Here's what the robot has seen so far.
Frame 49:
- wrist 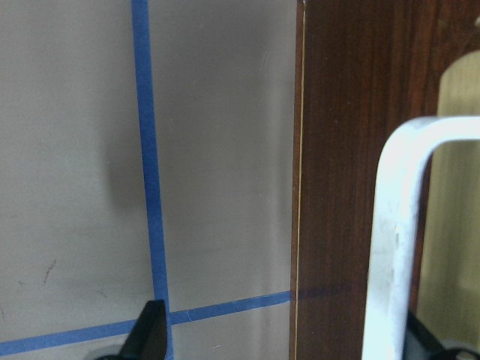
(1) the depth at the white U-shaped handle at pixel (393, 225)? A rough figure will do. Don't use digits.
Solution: One hundred twenty-three millimetres
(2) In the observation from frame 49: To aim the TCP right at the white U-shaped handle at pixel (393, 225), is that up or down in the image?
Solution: Up
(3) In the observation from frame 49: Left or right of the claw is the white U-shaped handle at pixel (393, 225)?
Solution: Right
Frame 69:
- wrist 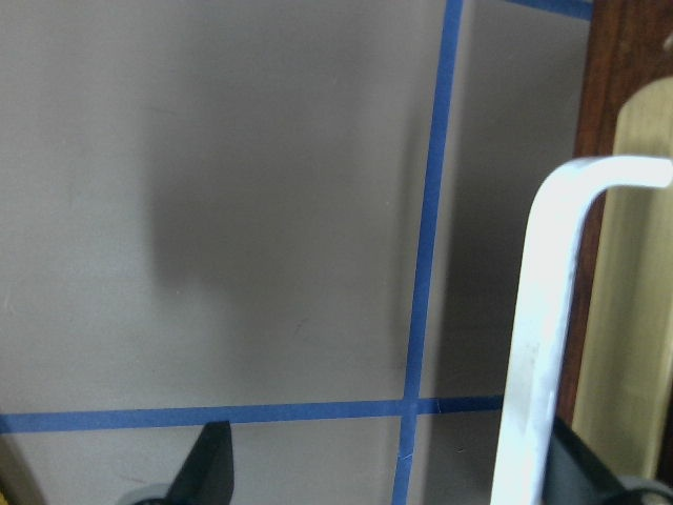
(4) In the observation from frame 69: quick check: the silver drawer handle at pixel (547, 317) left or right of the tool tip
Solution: Right
